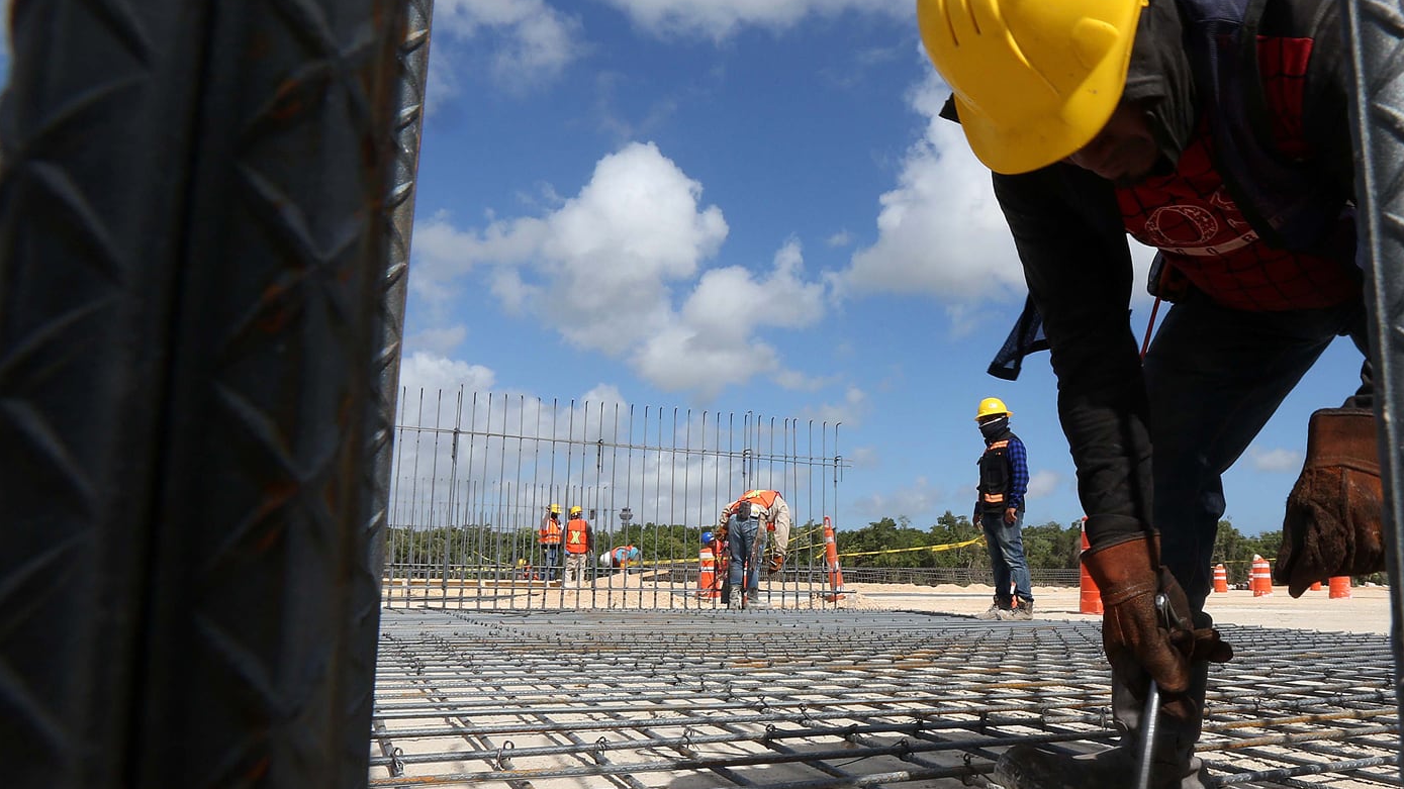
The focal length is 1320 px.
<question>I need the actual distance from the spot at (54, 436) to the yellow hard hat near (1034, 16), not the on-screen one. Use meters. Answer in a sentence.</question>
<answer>My estimate is 1.05 m.</answer>
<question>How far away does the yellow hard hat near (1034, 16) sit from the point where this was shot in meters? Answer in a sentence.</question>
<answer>It's 1.31 m away.</answer>
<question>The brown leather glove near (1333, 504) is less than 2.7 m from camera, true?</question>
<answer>Yep</answer>
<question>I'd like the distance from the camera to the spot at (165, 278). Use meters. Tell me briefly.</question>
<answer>0.44 m from the camera.</answer>
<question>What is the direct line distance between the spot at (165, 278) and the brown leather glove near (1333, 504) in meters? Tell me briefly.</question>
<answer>About 0.95 m.</answer>
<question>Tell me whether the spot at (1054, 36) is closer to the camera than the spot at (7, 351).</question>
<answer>Nope</answer>
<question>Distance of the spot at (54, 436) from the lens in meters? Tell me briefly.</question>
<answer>Looks like 0.42 m.</answer>
